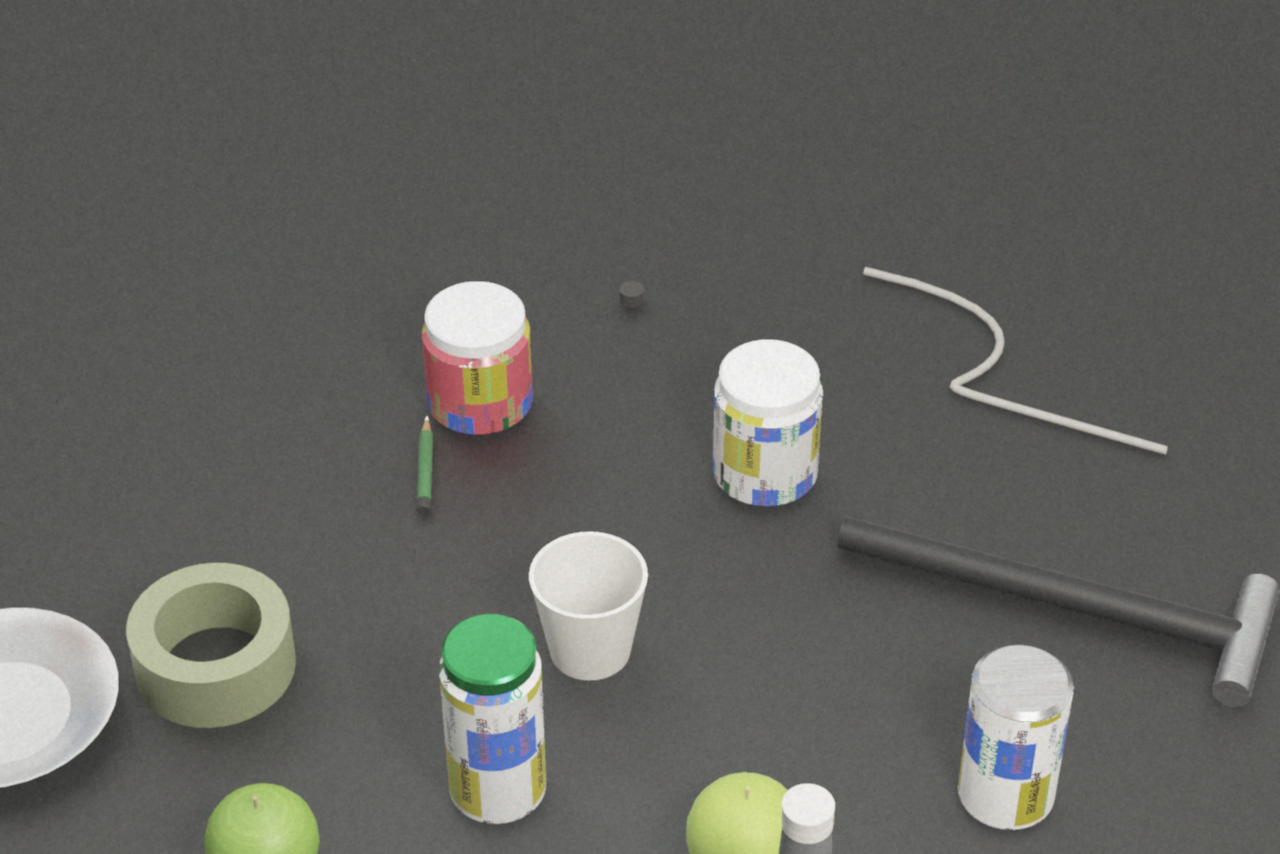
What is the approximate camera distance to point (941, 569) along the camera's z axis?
190.7 cm

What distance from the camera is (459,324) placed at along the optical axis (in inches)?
78.13

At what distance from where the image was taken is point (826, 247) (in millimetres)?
2202

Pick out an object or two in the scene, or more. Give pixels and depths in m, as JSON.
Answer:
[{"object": "can", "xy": [1014, 736], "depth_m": 1.679}, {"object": "pen", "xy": [425, 469], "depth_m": 1.992}]

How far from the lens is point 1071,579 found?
1.885 m

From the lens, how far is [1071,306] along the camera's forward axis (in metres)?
2.145

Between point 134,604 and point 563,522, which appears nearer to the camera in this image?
point 134,604

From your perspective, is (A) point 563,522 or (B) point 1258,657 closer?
(B) point 1258,657

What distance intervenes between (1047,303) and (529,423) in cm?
45.2

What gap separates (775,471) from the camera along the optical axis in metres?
1.943

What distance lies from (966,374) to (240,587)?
2.017ft

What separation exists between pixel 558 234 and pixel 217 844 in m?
0.725

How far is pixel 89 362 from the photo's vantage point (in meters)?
2.098

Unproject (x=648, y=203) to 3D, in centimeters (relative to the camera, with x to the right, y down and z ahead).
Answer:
(0.7, -19.5, 224.7)

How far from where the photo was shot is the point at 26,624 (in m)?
1.866

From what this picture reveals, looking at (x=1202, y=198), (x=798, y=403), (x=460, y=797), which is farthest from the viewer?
(x=1202, y=198)

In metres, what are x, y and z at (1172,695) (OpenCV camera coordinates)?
(0.380, 0.192, 1.837)

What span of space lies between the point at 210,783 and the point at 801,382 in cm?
52.1
